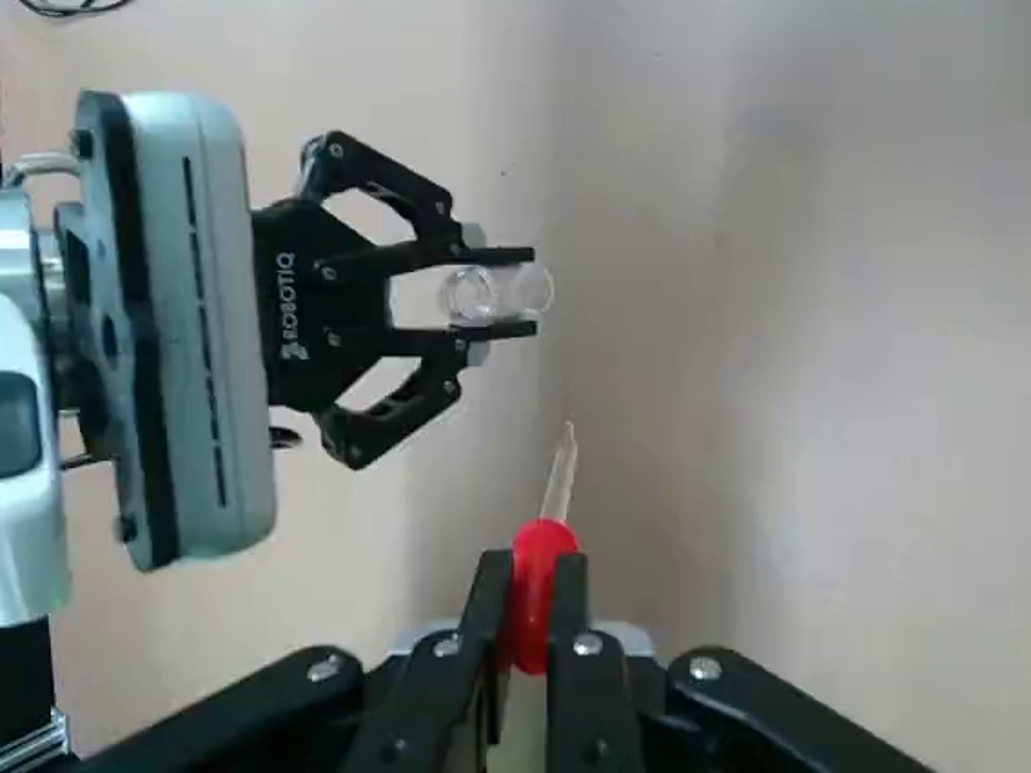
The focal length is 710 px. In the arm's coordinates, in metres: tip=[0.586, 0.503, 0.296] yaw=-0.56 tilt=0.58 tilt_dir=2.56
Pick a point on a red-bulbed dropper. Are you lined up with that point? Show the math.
Red-bulbed dropper: at (541, 561)
Where the gripper would land: (845, 390)
Error right in the picture ~ 0.004 m
Error up in the picture ~ 0.007 m (measured in the arm's xy plane; from this camera angle, the point appears below the landing spot)
Picture right, in the arm's axes = (cos(yaw), sin(yaw)) = (cos(-0.56), sin(-0.56)) = (0.847, -0.531)
Picture up, in the arm's axes = (-sin(yaw), cos(yaw)) = (0.531, 0.847)
Move = error right * picture right + error up * picture up = 0.004 * (0.847, -0.531) + 0.007 * (0.531, 0.847) = (0.007, 0.004) m
Goal = tip + move = (0.586, 0.503) + (0.007, 0.004) = (0.593, 0.507) m
Length of the move = sqrt(0.007**2 + 0.004**2) = 0.008 m
Lined up (within 0.02 m)? 0.008 < 0.02, so yes
